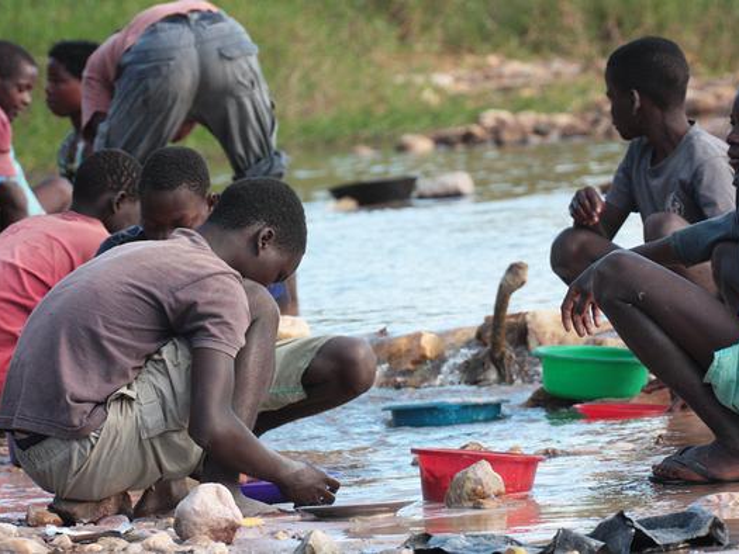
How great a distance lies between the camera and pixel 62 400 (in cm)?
791

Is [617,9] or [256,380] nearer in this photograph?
[256,380]

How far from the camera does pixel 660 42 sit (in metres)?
11.5

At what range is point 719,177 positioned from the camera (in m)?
11.1

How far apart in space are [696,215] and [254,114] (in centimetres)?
498

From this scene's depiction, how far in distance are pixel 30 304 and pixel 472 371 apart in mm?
2298

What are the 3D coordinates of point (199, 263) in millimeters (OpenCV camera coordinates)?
(-421, -33, 7963)

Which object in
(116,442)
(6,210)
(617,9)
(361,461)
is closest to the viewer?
(116,442)

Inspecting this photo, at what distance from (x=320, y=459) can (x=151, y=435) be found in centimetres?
216

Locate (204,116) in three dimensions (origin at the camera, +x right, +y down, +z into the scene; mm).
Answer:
(-817, -800, 15973)

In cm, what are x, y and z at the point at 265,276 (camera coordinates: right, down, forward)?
(-27, 0, 843)

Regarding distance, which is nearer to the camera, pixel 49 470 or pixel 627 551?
pixel 627 551

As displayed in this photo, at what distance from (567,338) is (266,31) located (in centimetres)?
2543

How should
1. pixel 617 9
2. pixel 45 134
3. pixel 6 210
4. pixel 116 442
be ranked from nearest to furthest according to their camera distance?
pixel 116 442 → pixel 6 210 → pixel 45 134 → pixel 617 9

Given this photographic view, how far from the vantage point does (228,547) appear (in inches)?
286

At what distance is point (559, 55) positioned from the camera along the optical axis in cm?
4681

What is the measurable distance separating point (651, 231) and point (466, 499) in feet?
10.2

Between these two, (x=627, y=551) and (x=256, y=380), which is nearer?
(x=627, y=551)

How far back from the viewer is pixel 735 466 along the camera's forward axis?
823cm

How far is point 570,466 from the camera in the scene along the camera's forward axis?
30.0 ft

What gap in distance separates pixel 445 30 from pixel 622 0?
13.6ft

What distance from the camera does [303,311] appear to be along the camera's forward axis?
1616 centimetres

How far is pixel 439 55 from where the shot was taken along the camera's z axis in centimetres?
4805
